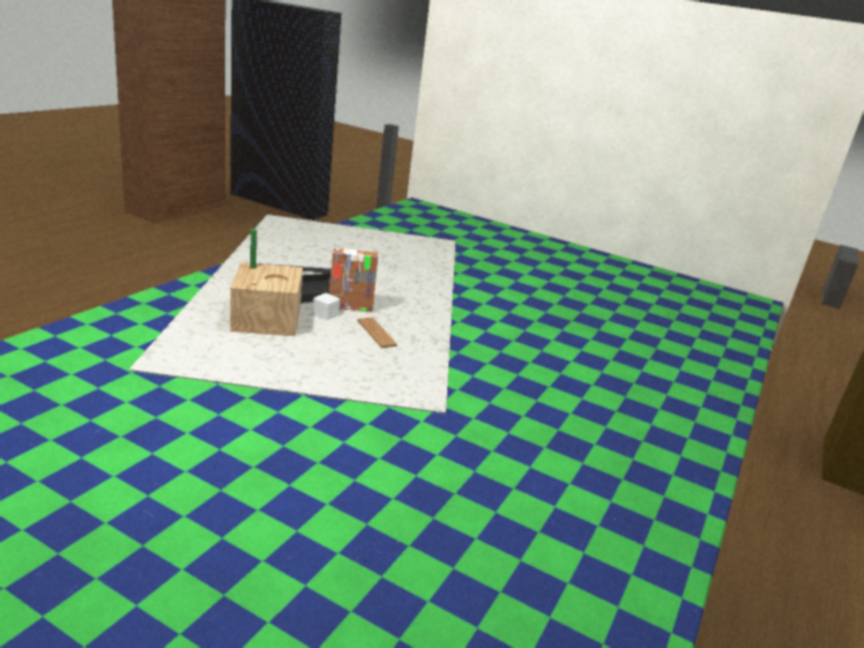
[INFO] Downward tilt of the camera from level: 25°
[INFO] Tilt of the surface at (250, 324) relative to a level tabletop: 90°
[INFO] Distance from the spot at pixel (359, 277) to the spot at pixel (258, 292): 164mm
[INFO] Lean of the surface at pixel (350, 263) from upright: 0°
